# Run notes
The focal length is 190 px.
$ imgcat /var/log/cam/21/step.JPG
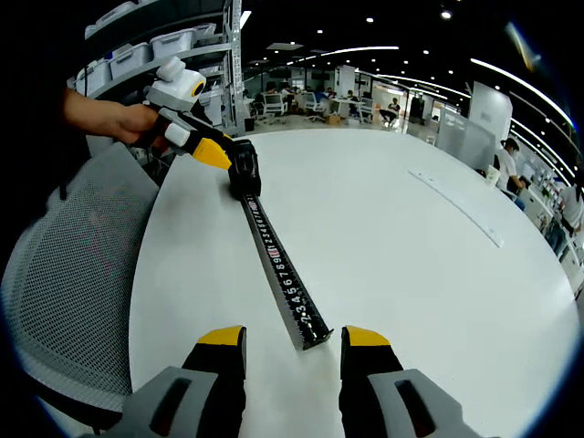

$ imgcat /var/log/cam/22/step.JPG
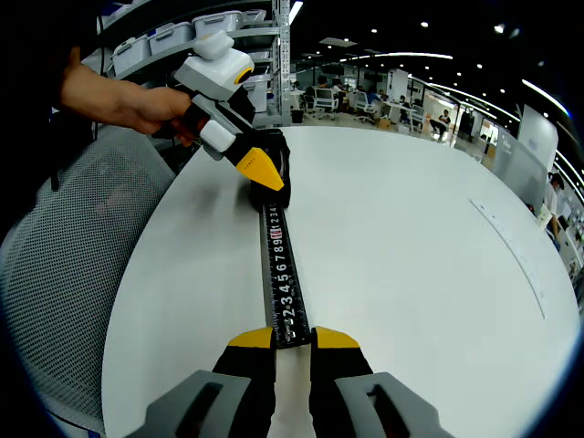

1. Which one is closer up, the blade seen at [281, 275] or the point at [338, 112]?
blade seen at [281, 275]
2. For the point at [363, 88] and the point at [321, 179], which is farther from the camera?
point at [363, 88]
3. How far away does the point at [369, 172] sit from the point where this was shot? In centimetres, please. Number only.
30.2
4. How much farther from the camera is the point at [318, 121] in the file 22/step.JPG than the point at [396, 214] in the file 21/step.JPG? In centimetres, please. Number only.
337.4
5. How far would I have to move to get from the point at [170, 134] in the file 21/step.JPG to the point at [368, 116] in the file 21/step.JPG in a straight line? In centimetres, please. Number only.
548.1
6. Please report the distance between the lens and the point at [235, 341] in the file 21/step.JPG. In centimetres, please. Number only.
8.6
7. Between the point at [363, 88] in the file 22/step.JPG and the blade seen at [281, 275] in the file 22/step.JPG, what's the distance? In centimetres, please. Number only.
602.1
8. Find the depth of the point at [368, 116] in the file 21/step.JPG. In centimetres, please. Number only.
422.7
